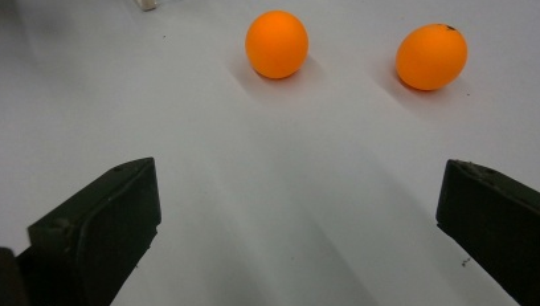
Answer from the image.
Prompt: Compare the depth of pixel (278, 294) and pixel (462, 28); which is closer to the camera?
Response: pixel (278, 294)

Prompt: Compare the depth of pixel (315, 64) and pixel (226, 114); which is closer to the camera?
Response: pixel (226, 114)

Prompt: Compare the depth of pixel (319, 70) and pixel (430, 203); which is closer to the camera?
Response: pixel (430, 203)

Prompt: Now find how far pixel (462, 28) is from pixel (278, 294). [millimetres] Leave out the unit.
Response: 246

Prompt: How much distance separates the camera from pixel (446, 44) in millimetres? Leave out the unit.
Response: 162

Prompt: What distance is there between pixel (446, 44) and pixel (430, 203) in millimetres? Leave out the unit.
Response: 92

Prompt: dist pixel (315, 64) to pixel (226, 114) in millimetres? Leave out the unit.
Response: 74

